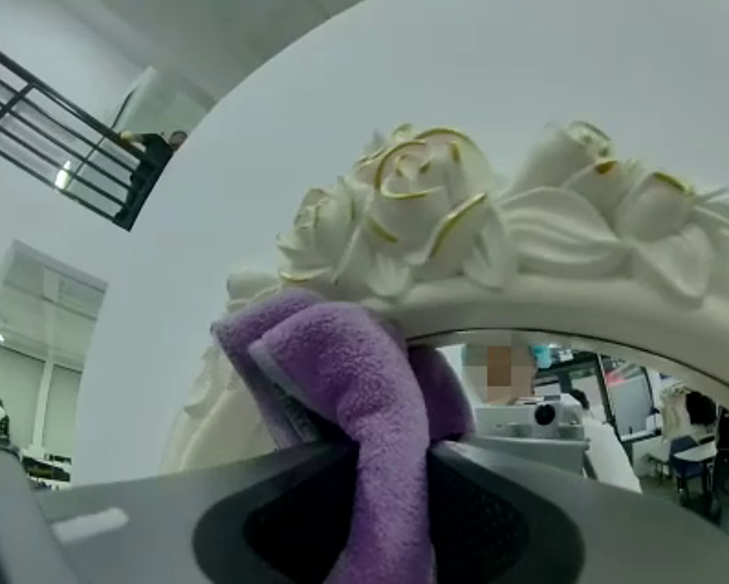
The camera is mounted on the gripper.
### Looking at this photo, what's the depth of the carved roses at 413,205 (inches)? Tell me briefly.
Depth: 3.8 inches.

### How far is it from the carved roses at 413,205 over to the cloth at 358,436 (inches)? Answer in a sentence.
I get 3.3 inches.

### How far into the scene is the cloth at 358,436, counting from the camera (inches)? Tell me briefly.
Maybe 3.5 inches.

